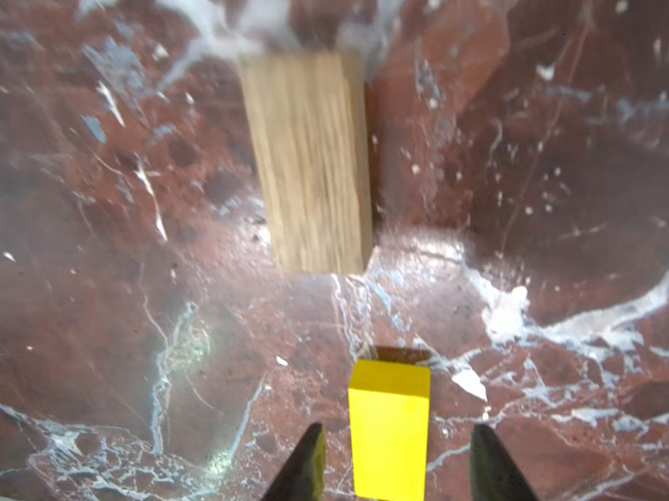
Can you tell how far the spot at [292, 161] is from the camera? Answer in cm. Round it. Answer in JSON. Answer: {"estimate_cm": 10}
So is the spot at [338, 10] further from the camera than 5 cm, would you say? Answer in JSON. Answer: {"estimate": true}
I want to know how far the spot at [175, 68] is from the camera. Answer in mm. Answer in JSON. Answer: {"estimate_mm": 118}
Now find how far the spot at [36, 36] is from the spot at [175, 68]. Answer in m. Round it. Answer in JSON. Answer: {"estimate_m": 0.04}
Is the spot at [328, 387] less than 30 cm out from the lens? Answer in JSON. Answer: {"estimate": true}
